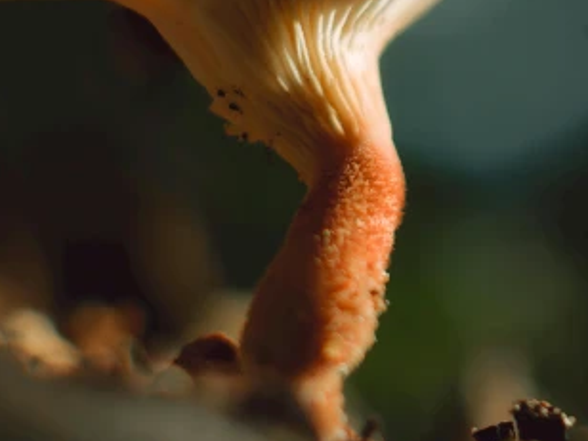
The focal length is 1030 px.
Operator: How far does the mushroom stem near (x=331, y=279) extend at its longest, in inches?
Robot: 0.7 in.
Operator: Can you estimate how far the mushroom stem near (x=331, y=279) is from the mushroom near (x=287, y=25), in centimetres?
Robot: 1.6 cm.
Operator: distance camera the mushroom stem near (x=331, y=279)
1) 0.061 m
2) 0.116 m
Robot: 1
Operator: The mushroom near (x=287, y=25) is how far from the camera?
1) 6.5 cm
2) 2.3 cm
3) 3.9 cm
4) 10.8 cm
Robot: 1
